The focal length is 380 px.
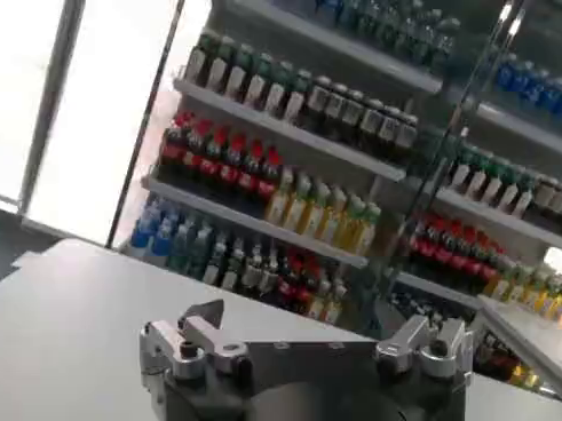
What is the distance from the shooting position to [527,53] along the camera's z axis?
1.637 meters

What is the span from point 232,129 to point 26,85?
42.84 inches

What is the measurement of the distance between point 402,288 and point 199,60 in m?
1.251

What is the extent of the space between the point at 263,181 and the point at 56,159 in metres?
1.208

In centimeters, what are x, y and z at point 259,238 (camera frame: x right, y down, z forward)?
(-9.3, 11.9, 160.8)

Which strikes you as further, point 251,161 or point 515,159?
point 515,159

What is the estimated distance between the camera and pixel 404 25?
1341 mm

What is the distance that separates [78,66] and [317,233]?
1.415 m

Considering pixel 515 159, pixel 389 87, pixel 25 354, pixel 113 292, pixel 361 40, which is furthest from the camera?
pixel 515 159

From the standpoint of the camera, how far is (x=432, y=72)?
1396 millimetres

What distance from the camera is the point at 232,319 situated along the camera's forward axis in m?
0.579

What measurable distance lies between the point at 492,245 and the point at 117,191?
5.850 feet

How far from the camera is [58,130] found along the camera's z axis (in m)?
1.874

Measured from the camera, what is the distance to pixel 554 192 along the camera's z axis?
59.01 inches

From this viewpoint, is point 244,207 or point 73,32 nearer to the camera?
point 244,207

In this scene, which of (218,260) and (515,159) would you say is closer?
(218,260)

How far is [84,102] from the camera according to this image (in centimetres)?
184.9

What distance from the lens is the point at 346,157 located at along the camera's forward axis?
1.376m

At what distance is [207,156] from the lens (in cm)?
134.4

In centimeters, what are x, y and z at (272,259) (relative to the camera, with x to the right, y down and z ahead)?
(-3.2, 19.1, 148.5)

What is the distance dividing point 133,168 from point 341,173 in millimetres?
921

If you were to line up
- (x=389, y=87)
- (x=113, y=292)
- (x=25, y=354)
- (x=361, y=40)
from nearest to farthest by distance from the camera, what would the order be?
1. (x=25, y=354)
2. (x=113, y=292)
3. (x=361, y=40)
4. (x=389, y=87)

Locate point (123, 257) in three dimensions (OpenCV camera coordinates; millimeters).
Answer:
(-264, 79, 627)
